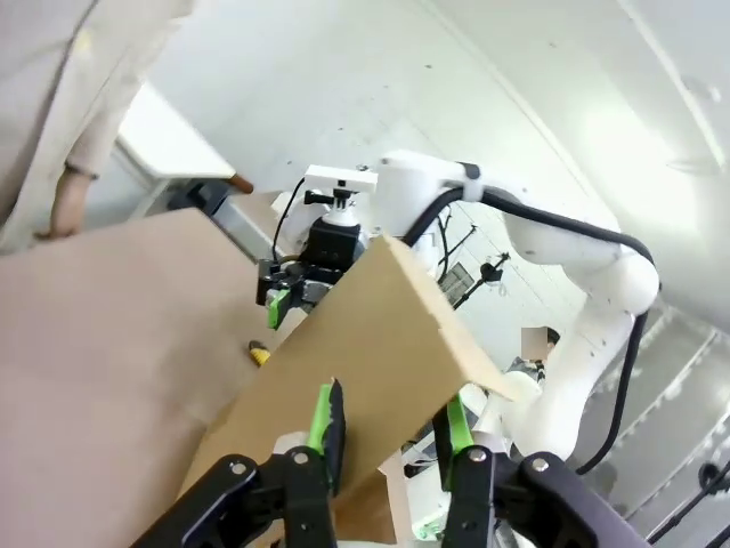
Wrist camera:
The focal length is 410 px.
Find the depth of the surface at column 333, row 90. I need it in centimetres. Leave out the unit.
Answer: 284
Which is the far one, the surface at column 181, row 320 or the surface at column 654, row 395?
Answer: surface at column 654, row 395
How far is the surface at column 189, row 75 from me, looking through this camera, in centimetres? Leave out the unit.
Answer: 194
Tell which is farther away: the surface at column 463, row 34 or the surface at column 564, row 91.
Answer: surface at column 463, row 34
The surface at column 347, row 139 is how far from the camera, in centimetres? Leave out the unit.
Answer: 296
